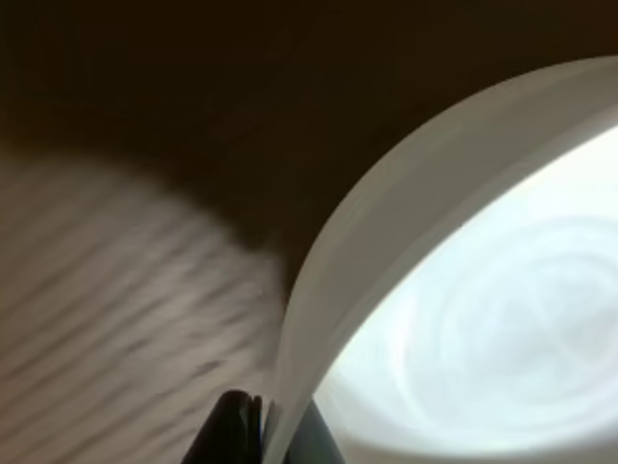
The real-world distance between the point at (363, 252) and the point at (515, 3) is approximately 5 cm.
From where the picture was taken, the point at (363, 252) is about 12 cm away.
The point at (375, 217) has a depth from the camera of 11 cm.
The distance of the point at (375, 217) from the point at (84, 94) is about 5 cm.
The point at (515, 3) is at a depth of 10 cm.
